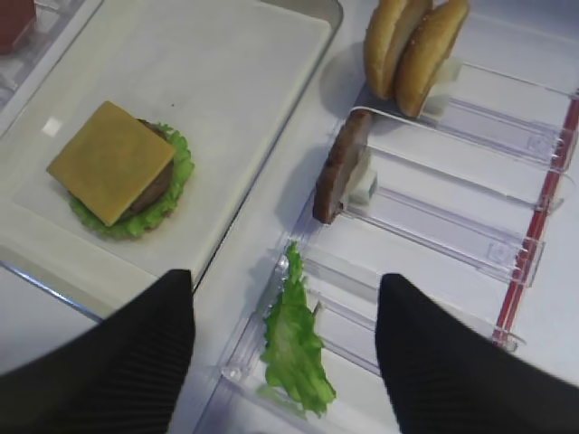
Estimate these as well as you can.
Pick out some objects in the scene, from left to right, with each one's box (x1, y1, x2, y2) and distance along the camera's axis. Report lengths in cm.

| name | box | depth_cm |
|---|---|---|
| white tray | [13, 0, 333, 277] | 45.4 |
| yellow cheese slice | [47, 101, 176, 226] | 37.8 |
| green lettuce leaf | [70, 124, 195, 240] | 37.7 |
| brown burger patty | [121, 119, 174, 219] | 37.9 |
| green lettuce leaf | [261, 241, 337, 416] | 28.9 |
| brown burger patty | [313, 109, 372, 224] | 30.4 |

